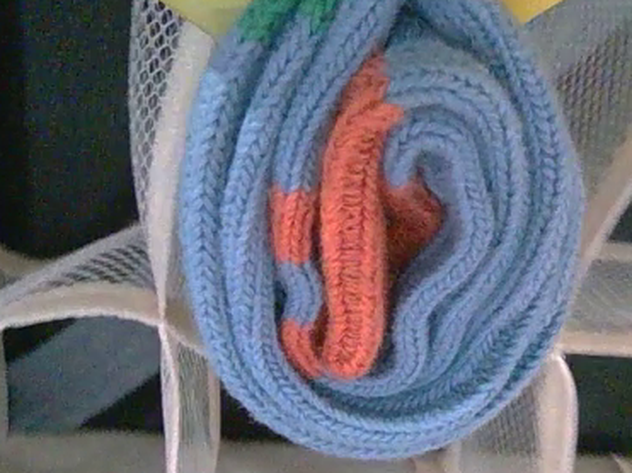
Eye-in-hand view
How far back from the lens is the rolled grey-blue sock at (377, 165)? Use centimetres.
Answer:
6.9
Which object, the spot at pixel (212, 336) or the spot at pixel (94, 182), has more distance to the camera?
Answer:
spot at pixel (94, 182)
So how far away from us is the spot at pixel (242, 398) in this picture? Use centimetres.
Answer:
7.6
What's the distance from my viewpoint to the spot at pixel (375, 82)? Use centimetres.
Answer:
6.5
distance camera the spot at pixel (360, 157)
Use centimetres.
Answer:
6.8
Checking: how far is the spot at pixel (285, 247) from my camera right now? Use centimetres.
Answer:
7.1
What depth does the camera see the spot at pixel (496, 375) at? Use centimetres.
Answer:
7.4
